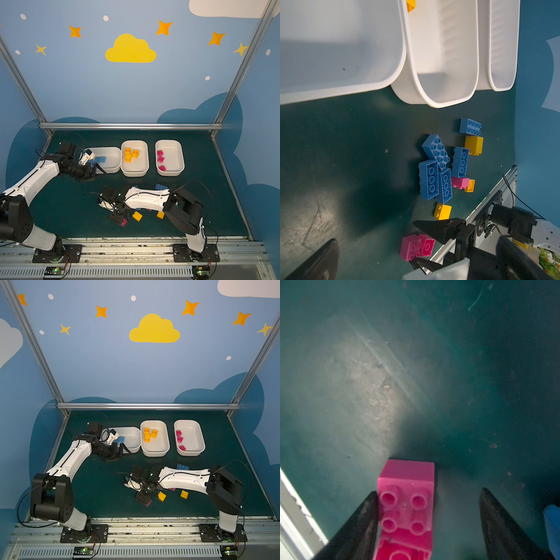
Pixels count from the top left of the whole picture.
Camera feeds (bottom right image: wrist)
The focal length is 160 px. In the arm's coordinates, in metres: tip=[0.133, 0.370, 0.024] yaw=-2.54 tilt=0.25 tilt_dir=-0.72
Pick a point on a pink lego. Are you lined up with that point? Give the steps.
Pink lego: pixel (406, 498)
Going straight down, the gripper lands at: (423, 498)
Error right in the picture ≈ -0.009 m
Error up in the picture ≈ 0.006 m
Picture right, in the arm's axes = (cos(yaw), sin(yaw)) = (cos(-2.54), sin(-2.54)) = (-0.824, -0.566)
Picture up, in the arm's axes = (-sin(yaw), cos(yaw)) = (0.566, -0.824)
Move = error right × picture right + error up × picture up = -0.009 × (-0.824, -0.566) + 0.006 × (0.566, -0.824) = (0.011, 0.000) m
Target = tip + move = (0.133, 0.370) + (0.011, 0.000) = (0.144, 0.370) m
Length of the move = √(0.011² + 0.000²) = 0.011 m
Lined up (within 0.02 m)? 0.011 < 0.02, so yes
